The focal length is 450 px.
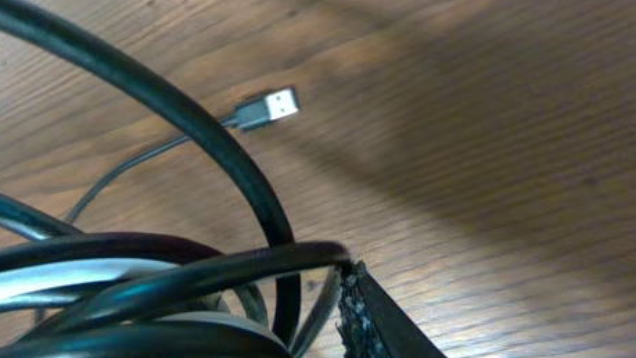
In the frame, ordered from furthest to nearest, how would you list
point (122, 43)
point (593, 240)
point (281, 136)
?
point (122, 43)
point (281, 136)
point (593, 240)

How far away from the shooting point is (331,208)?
20.6cm

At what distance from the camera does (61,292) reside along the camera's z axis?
75mm

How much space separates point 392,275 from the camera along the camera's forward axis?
19.3 centimetres

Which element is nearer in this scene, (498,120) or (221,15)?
(498,120)

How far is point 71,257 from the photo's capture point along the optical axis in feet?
0.250

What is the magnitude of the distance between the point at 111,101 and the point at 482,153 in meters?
0.209

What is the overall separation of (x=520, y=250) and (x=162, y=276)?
146 mm

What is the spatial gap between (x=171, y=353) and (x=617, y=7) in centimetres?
19.7

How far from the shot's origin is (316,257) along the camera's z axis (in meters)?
0.090

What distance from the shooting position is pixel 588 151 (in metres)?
0.176

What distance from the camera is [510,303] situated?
7.01 inches

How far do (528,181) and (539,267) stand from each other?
0.105 ft

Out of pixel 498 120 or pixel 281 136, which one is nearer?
pixel 498 120

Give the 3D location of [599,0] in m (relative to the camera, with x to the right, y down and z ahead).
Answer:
(0.108, -0.069, 0.181)

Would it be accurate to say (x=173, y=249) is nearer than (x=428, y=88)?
Yes

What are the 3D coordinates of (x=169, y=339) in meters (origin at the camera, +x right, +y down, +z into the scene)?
(-0.023, 0.025, 0.070)

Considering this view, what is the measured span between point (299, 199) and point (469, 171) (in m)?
0.074

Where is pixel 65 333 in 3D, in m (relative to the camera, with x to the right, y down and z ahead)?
(-0.040, 0.025, 0.068)

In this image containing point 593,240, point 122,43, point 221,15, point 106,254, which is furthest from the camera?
point 122,43

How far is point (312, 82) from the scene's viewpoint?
0.714ft

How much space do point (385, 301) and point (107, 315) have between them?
46mm

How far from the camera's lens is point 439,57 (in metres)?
0.199
